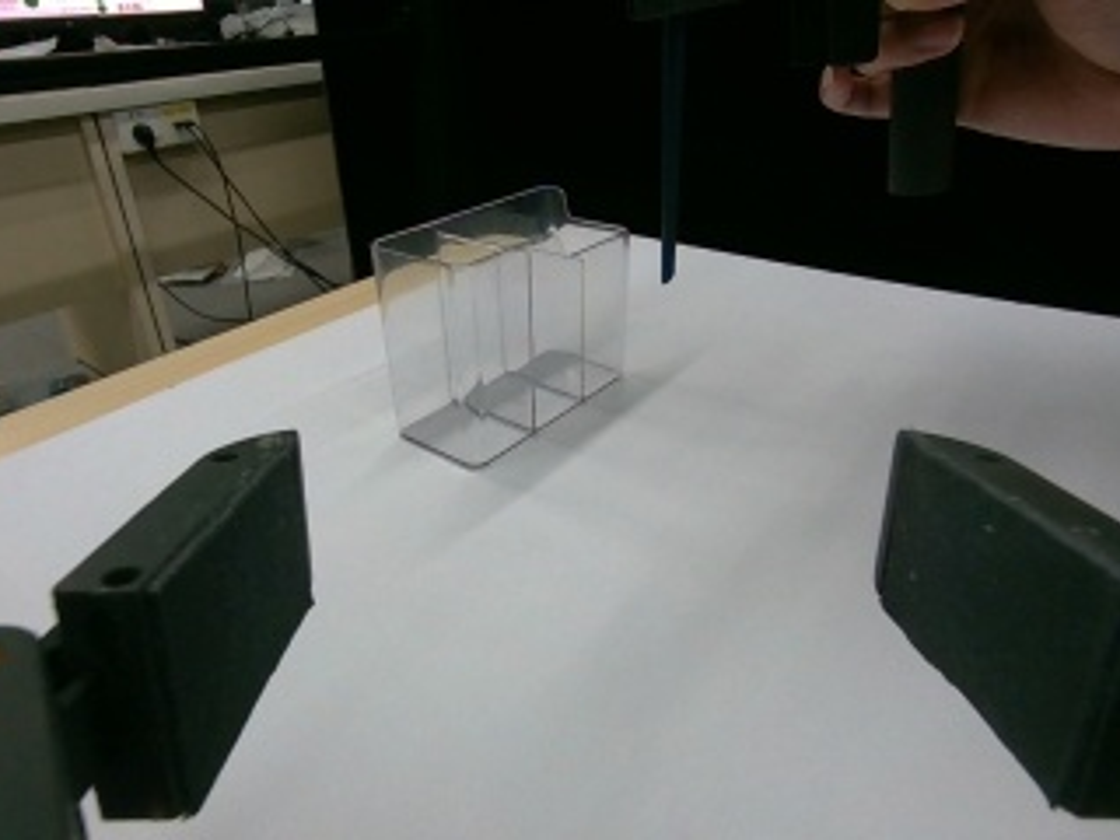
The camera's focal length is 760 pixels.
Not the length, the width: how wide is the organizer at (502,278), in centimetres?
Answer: 13.5 cm
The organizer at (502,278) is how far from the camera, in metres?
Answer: 0.333 m
